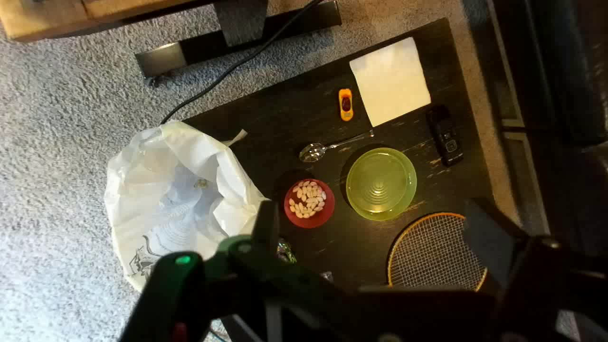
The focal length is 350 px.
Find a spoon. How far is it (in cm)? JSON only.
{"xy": [313, 152], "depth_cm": 83.5}
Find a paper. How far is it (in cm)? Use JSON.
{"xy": [387, 70], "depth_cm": 83.3}
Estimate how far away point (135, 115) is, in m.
1.153
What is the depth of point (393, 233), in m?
0.910
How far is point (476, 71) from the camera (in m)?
1.305
